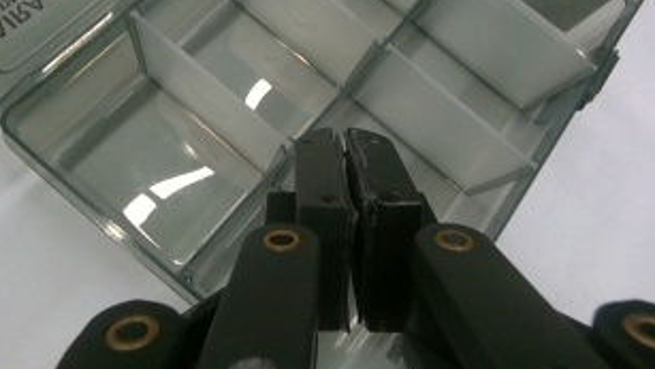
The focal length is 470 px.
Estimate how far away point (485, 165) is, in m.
0.17
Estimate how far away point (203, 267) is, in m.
0.16
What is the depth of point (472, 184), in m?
0.18
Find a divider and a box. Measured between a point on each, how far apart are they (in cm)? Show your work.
Divider: at (404, 97), depth ≈ 16.6 cm
Box: at (161, 37), depth ≈ 13.8 cm
Offset in the image plane ≈ 8.1 cm
Depth offset = 16.6 − 13.8 = 2.8 cm
Total distance = √(offset in the image plane² + depth offset²) = √(8.1² + 2.8²) = 8.6 cm
